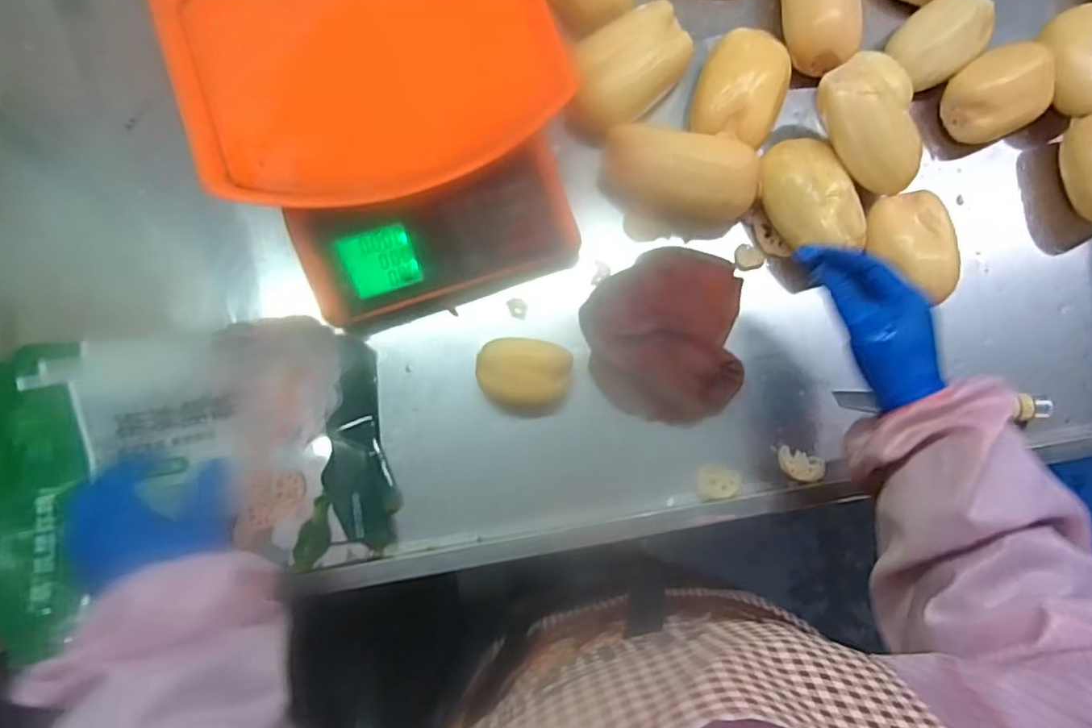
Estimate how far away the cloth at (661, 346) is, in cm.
58.1
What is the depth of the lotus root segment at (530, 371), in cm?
55.6
